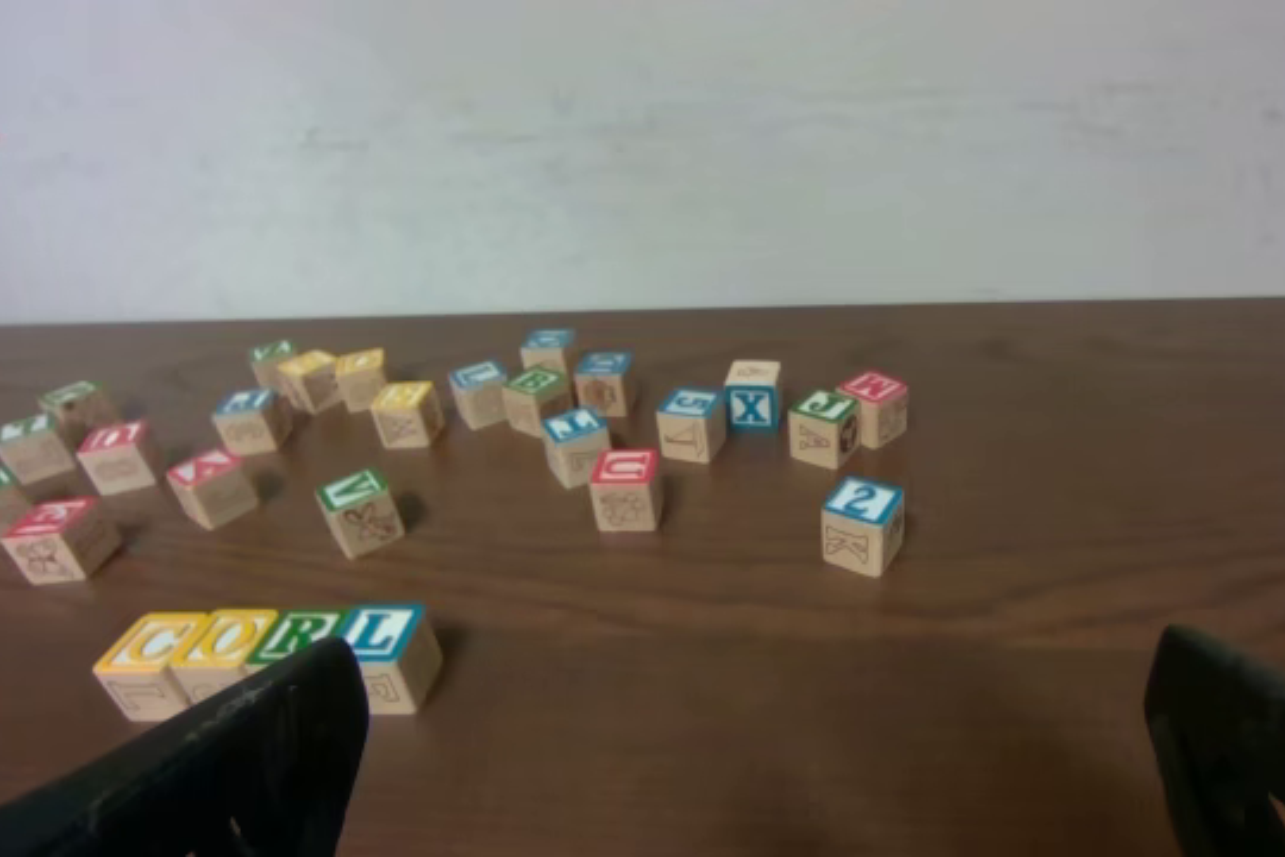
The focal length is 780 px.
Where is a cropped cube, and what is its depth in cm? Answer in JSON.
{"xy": [688, 417], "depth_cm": 42.5}
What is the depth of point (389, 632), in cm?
29.5
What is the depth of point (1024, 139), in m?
0.547
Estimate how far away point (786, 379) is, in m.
0.515
